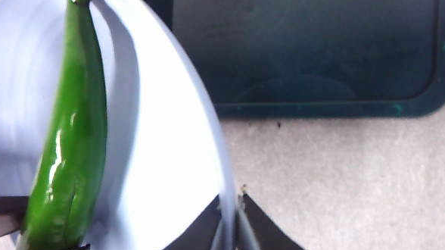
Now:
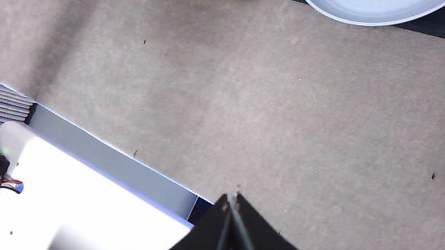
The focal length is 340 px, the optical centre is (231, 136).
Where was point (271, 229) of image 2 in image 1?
on the gripper
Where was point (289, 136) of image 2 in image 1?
out of view
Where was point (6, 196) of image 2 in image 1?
out of view
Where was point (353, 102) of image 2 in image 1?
hidden
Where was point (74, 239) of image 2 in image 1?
out of view
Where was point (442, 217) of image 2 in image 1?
out of view
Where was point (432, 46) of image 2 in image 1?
[366, 135]
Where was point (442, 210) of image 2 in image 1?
out of view
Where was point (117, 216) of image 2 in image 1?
out of view
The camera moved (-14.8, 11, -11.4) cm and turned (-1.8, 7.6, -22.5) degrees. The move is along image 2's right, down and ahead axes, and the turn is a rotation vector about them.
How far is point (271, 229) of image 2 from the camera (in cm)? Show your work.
Match in image 1: it moves with the camera, so can't triangulate
Depth by eye ~ 10.0 cm
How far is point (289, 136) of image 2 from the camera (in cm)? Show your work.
Match in image 1: out of view, so can't triangulate
Depth by eye ~ 38.4 cm
